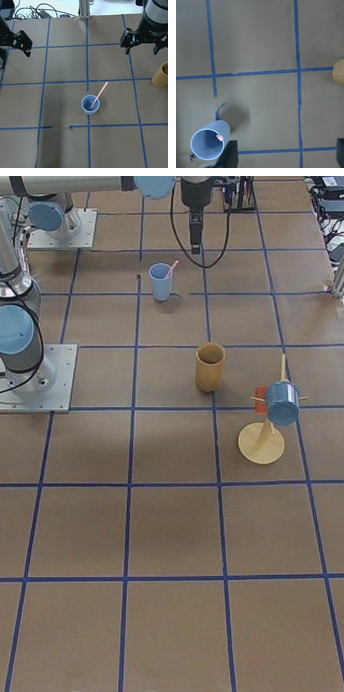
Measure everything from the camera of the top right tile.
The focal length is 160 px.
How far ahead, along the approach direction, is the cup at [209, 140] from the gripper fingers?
271 millimeters.

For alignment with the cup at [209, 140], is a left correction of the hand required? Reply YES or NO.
YES.

